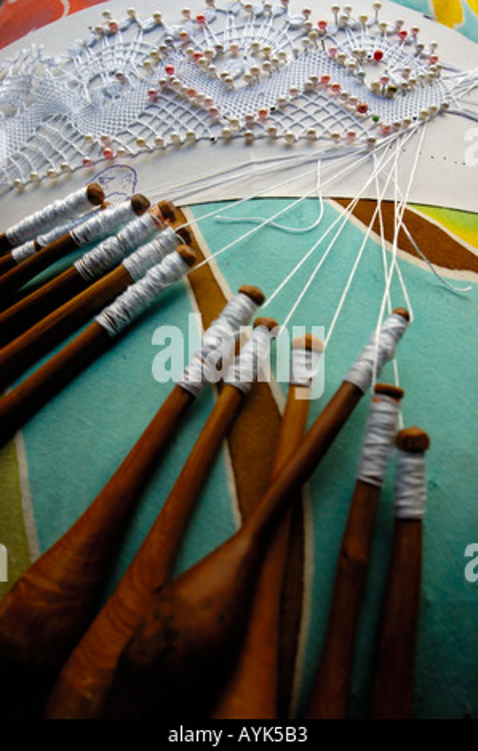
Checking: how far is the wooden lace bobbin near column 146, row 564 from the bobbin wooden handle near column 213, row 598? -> 0.02 meters
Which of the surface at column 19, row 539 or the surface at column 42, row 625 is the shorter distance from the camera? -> the surface at column 42, row 625
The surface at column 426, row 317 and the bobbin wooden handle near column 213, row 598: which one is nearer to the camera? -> the bobbin wooden handle near column 213, row 598
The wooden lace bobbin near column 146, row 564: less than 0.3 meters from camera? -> yes
